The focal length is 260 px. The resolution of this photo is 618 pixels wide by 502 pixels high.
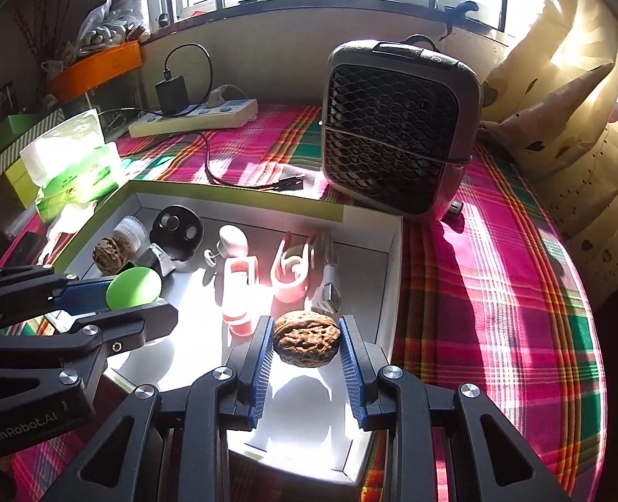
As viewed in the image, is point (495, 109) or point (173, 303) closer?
point (173, 303)

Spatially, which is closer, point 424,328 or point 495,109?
point 424,328

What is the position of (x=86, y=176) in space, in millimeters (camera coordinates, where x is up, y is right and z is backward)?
(96, -278, -229)

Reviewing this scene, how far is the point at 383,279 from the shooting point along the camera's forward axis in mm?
165

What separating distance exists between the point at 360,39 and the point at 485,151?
0.952 feet

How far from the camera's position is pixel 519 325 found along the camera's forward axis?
0.452 feet

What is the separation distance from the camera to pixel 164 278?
168mm

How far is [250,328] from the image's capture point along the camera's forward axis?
0.464ft

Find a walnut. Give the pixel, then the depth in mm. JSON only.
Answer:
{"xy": [307, 342], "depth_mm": 103}

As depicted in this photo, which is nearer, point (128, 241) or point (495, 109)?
point (128, 241)

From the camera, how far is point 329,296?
138mm

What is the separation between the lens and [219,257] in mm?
181

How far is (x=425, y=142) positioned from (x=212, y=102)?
365 millimetres

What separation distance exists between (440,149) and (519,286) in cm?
12.8

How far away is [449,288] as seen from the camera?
6.40 inches

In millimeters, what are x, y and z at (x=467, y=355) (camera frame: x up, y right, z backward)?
(-63, 97, -130)

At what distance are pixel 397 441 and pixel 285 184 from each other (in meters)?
0.22

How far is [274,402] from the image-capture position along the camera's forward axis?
11.7 centimetres
